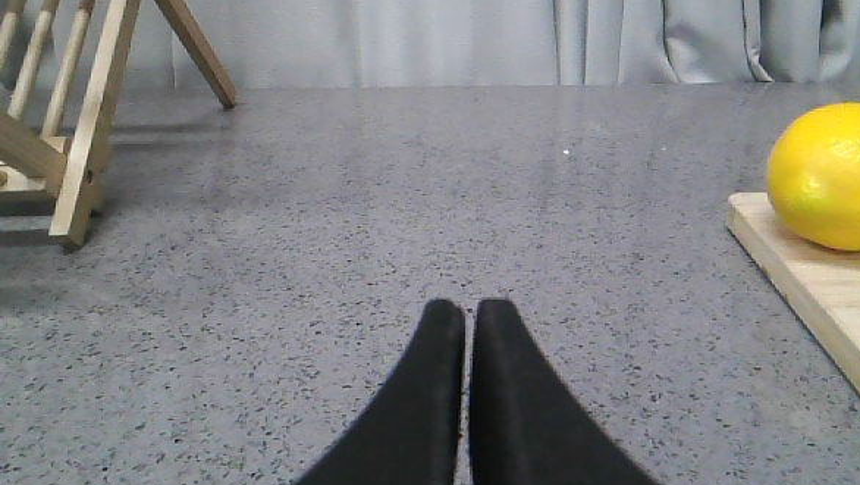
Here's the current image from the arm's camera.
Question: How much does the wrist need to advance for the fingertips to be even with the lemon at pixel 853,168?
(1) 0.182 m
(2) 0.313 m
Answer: (1) 0.182 m

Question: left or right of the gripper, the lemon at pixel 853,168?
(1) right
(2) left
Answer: (1) right

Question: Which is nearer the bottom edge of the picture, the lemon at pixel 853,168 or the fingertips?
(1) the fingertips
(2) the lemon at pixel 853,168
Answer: (1) the fingertips

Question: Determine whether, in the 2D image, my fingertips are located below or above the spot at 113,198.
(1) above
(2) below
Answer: (2) below

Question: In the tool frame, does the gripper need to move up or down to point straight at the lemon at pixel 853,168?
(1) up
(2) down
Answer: (2) down

